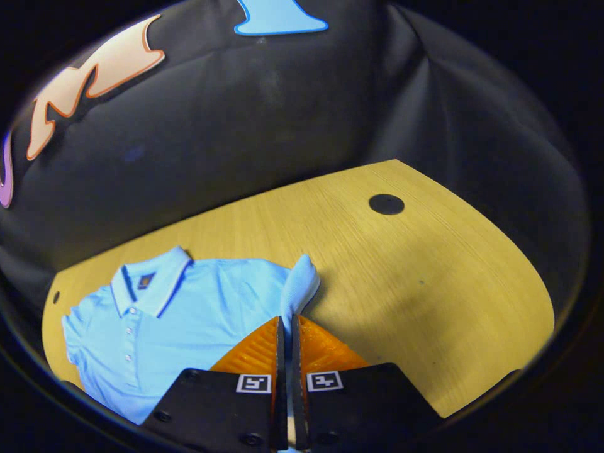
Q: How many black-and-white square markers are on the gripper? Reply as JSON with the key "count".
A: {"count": 2}
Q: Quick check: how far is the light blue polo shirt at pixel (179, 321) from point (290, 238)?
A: 0.179 metres.
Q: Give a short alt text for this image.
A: Gripper grasping a blue polo shirt
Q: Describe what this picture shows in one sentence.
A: A gripper with orange fingers holds part of a light blue polo shirt lying on a pale wooden table, with a black covering and colourful letters behind it.
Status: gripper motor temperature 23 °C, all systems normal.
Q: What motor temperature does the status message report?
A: The reported gripper motor temperature is 23 °C.
